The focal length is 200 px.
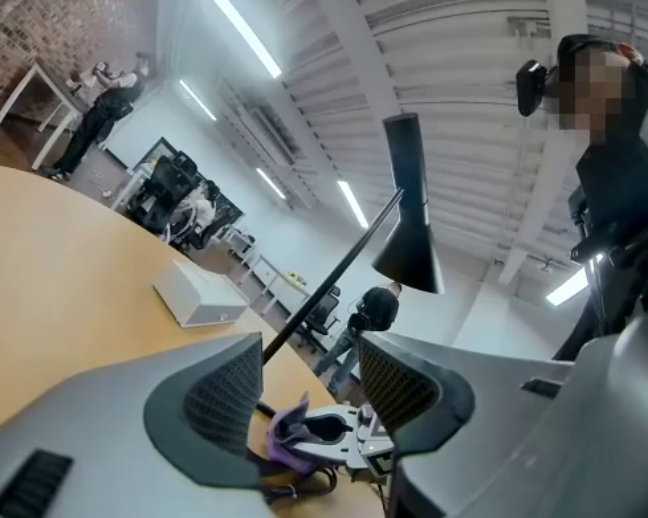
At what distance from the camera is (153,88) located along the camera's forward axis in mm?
2510

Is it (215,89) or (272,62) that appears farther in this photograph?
(215,89)

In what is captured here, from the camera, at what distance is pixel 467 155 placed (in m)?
1.70

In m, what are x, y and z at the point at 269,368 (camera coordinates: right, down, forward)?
(-0.143, 0.301, 0.508)

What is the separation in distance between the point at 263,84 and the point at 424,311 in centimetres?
430.9

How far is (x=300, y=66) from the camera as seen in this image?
5.923 ft

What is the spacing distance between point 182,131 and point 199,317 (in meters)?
5.12

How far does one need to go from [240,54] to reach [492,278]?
5142mm

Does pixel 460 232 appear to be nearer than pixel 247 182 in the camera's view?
Yes

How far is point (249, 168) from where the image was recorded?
424.4cm

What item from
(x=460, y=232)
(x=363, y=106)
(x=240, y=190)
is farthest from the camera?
(x=240, y=190)

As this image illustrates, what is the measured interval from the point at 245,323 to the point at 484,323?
10.640 feet

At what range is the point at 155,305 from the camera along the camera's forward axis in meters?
0.35

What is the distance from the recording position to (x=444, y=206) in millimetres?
2594

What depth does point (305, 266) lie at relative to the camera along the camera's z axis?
4448 mm

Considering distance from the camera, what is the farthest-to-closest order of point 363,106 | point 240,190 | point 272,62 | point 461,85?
point 240,190 > point 363,106 > point 272,62 > point 461,85

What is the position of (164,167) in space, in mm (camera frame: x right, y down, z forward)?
(-1481, -805, 1415)

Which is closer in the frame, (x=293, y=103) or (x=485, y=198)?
(x=485, y=198)

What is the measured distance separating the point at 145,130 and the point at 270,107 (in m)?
3.04

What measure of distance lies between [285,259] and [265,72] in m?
3.75

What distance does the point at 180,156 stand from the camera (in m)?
1.43

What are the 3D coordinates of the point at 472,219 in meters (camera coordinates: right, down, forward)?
(2.108, -0.500, 2.438)

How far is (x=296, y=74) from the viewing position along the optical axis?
1.96 m
